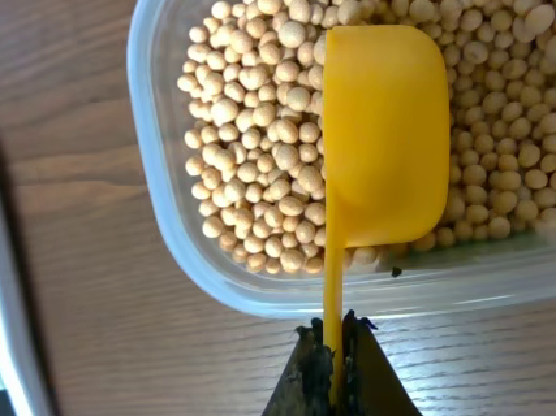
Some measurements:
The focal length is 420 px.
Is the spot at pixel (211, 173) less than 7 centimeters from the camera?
No.
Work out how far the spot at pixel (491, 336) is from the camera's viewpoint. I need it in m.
0.167 meters, roughly.
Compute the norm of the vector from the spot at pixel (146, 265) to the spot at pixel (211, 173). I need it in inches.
roughly 4.3 inches
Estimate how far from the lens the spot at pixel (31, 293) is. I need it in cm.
I'd say 26.3 centimeters.
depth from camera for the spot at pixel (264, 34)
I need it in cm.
Approximately 13.5 centimeters.
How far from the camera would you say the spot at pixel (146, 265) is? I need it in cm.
Estimated at 23.1 centimeters.
